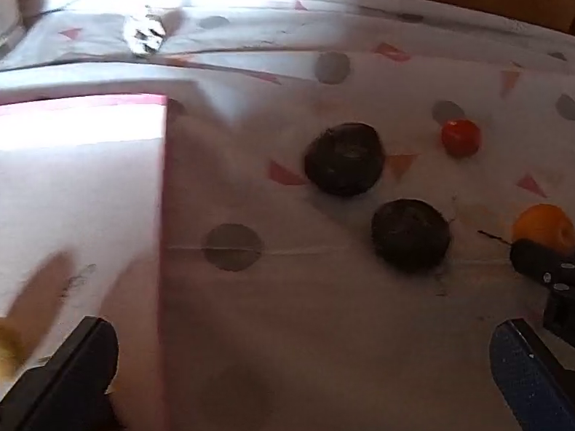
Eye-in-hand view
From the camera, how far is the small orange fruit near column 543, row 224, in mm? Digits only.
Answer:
215
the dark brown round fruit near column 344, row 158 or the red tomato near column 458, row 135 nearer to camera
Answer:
dark brown round fruit
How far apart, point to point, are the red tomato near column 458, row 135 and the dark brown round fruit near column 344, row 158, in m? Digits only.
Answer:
0.100
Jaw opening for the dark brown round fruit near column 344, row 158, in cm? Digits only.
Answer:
4.7
